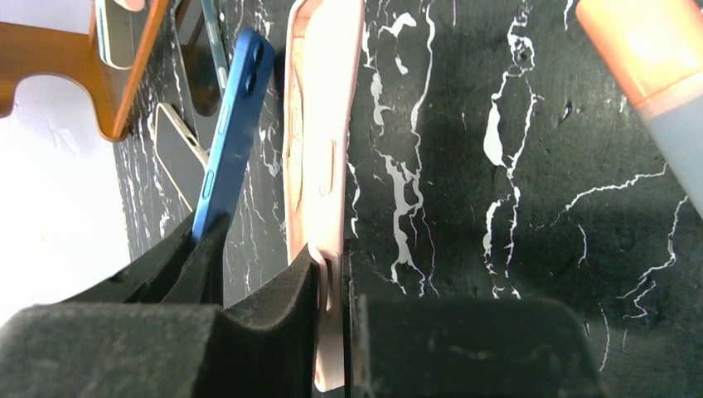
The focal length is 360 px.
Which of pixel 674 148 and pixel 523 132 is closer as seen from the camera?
pixel 674 148

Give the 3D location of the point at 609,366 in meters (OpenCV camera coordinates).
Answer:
(0.101, 0.065, 0.140)

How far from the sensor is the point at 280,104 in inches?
10.57

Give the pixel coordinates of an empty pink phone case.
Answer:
(319,149)

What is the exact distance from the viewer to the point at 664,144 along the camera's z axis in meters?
0.11

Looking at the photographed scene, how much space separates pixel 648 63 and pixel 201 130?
1.196ft

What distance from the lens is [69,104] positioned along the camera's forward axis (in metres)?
0.66

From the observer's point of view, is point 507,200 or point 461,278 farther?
point 461,278

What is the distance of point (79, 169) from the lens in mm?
680

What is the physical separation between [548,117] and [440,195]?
6.1cm

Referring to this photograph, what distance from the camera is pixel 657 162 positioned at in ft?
0.40

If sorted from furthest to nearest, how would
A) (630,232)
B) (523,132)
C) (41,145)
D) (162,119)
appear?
(41,145) → (162,119) → (523,132) → (630,232)

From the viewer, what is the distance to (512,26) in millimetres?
146

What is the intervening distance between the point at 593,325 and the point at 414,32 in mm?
154

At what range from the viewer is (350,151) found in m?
0.23

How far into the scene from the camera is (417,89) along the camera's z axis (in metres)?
0.18

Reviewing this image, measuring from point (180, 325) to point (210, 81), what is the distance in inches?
13.21

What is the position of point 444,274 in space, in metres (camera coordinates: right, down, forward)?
(0.049, 0.038, 0.189)
